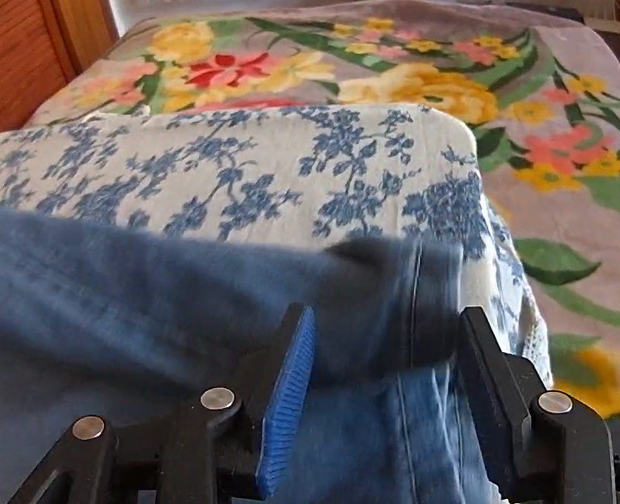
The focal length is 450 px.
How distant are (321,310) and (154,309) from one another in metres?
0.062

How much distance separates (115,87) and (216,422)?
3.661 ft

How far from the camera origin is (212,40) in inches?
43.84

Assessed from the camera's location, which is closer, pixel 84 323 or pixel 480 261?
pixel 84 323

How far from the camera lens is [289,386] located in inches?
3.63

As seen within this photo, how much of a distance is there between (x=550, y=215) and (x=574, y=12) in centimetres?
152.3

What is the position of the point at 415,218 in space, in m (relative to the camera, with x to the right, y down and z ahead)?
(0.056, -0.017, 0.232)

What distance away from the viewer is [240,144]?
301mm

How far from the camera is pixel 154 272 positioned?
157 millimetres

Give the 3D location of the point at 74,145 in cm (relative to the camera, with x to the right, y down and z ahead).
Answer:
(-21.1, -8.5, 34.6)

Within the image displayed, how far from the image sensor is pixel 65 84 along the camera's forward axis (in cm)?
118.3

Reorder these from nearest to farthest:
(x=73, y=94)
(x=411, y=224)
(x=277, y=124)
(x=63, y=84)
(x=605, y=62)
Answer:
(x=411, y=224) → (x=277, y=124) → (x=605, y=62) → (x=73, y=94) → (x=63, y=84)

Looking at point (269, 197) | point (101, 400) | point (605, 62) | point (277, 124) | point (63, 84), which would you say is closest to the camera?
point (101, 400)

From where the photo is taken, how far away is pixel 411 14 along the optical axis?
1052 millimetres

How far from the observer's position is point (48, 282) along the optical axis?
16.2 cm

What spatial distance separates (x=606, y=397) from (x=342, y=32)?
1.004 m

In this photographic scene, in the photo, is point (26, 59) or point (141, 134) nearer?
point (141, 134)

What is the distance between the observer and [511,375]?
84 mm

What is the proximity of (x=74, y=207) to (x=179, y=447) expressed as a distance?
0.272 m

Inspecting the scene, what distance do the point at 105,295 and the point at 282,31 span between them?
3.621 feet

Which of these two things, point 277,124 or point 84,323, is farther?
point 277,124

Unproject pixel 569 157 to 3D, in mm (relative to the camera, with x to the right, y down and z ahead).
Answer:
(423, -149, 630)

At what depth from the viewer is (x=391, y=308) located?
127 mm
